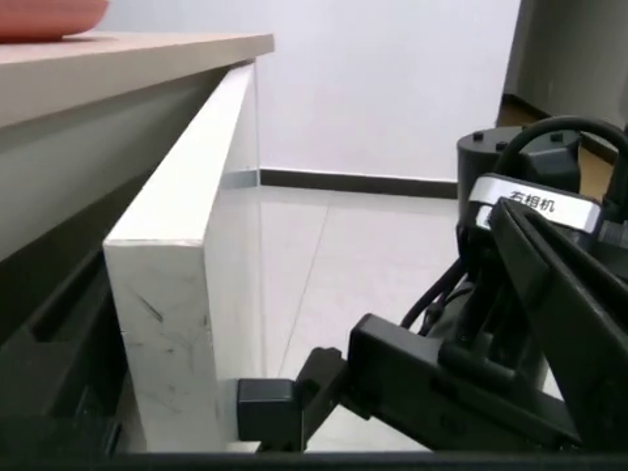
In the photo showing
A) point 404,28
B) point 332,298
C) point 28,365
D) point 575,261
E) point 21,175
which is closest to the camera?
point 28,365

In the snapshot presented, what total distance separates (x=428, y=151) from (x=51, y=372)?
175.9cm

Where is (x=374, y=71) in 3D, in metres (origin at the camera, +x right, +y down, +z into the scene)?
(0.223, -0.612, 1.610)

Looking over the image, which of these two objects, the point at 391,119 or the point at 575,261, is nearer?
the point at 575,261

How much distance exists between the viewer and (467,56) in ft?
5.163

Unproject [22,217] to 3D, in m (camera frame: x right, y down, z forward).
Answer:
(-0.125, -0.008, 0.178)

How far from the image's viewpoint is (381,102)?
165.5 centimetres

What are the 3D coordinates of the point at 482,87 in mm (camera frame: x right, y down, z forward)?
(623, -553, 1615)

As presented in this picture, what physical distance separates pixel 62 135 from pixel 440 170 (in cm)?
169.2

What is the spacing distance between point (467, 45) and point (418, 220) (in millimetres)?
653

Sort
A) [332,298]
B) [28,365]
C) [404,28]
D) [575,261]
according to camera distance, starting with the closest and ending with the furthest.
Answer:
[28,365], [575,261], [332,298], [404,28]

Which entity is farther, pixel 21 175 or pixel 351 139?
pixel 351 139

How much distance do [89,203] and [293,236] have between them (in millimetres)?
1162

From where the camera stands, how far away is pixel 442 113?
1659 millimetres

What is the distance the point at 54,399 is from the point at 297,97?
1.698 metres

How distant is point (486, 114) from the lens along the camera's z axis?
5.424ft

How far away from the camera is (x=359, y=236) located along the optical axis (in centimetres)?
145.3

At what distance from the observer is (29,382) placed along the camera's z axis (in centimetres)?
7.0

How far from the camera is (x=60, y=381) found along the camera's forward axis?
0.231ft

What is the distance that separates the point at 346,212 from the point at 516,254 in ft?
4.966

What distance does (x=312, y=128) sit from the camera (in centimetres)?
171.7

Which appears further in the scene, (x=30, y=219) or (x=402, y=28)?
(x=402, y=28)

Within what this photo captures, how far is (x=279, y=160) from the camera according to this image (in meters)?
1.782
